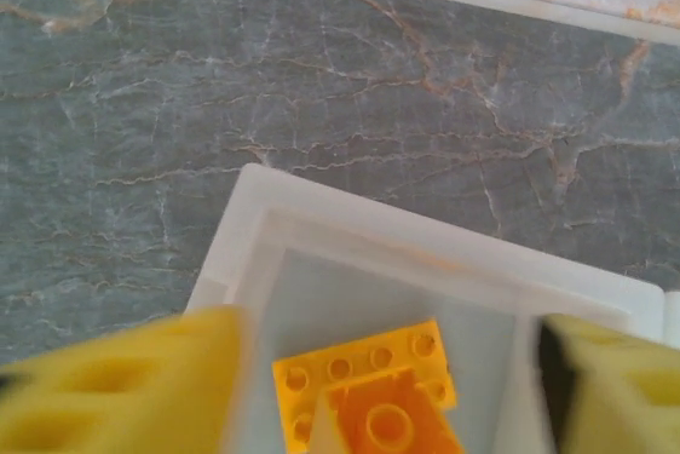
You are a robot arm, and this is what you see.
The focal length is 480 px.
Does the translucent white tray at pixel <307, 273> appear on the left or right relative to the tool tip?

Left

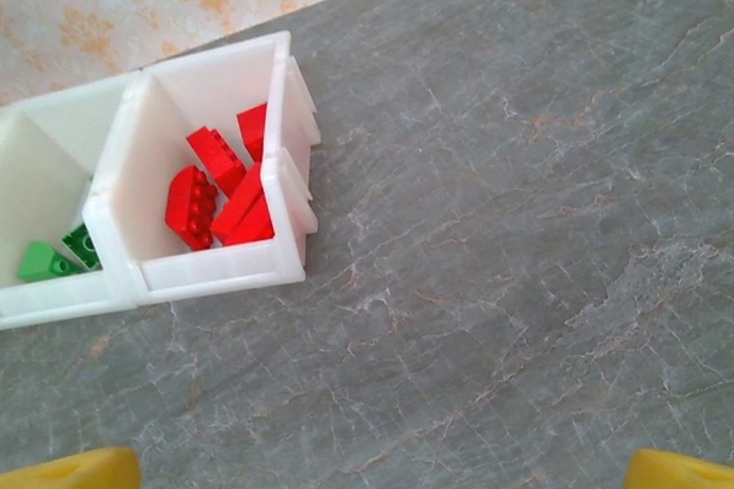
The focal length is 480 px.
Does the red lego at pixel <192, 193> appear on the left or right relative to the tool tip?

Left

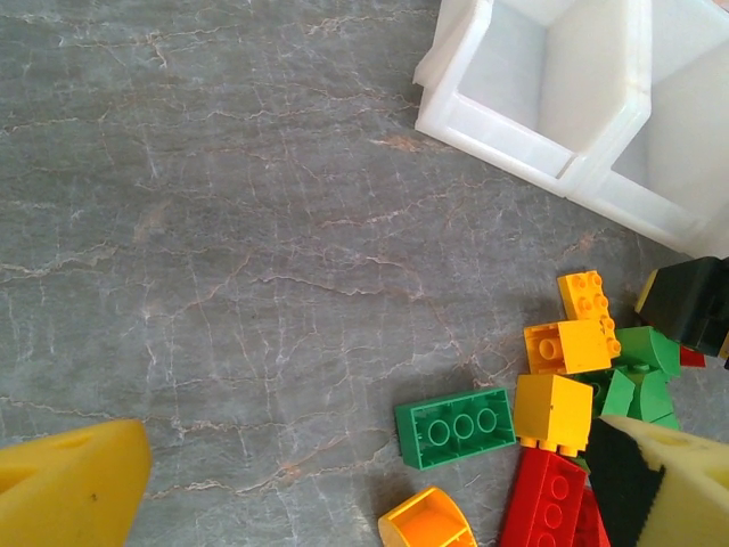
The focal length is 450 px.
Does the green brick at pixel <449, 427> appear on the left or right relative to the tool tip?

Right

